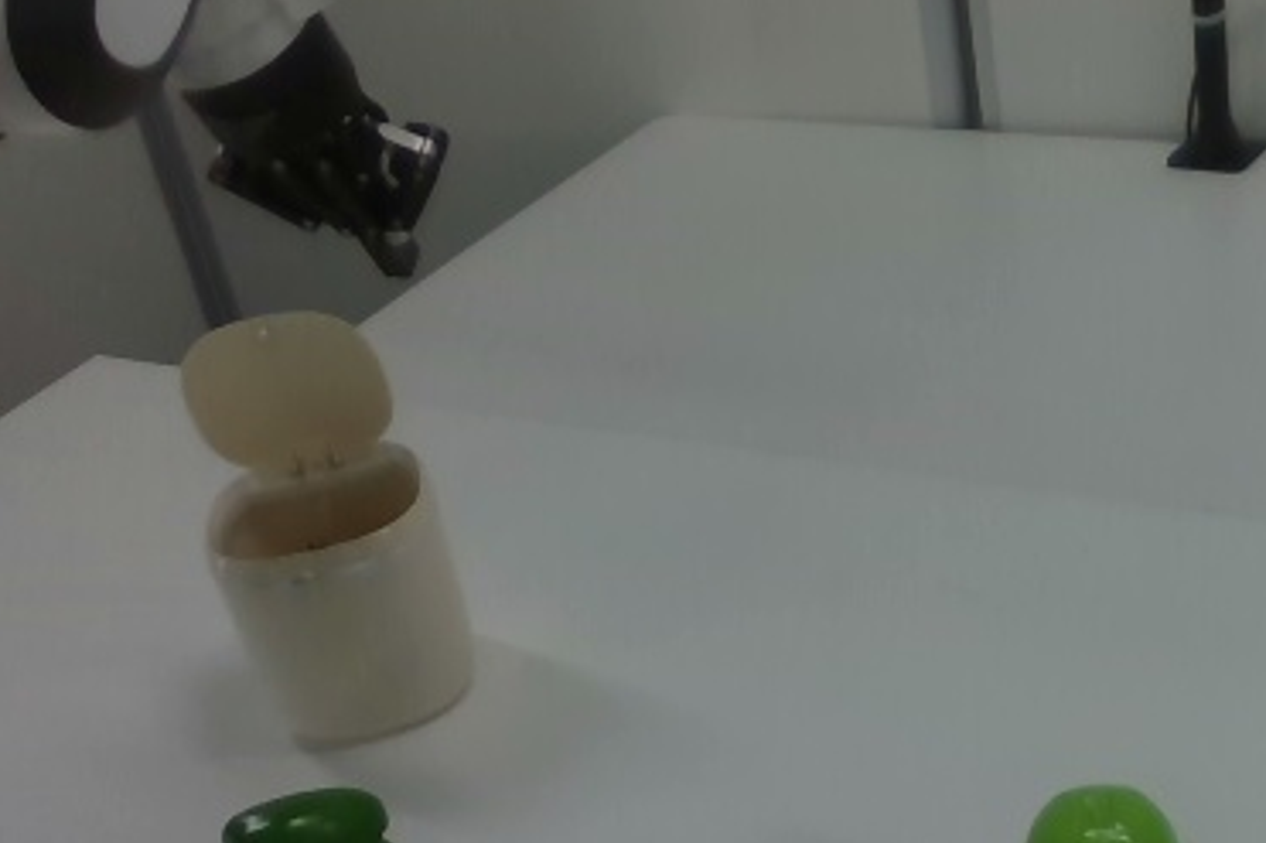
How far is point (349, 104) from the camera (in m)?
0.98
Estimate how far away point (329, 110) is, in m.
0.97
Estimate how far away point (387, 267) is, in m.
1.09
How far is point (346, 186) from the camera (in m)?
1.02
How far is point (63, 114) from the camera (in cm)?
80.8
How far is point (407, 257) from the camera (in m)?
1.09
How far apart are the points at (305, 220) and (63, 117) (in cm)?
25.2
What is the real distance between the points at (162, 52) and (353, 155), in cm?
18.6
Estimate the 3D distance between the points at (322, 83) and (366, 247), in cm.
13.0
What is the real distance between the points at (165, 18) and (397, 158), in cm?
19.8
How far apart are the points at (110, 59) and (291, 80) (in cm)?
15.0
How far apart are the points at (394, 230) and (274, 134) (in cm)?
11.1
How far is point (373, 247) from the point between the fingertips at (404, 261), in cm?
2.8
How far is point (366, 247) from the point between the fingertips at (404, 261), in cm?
3.0
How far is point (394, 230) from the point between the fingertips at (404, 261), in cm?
3.9
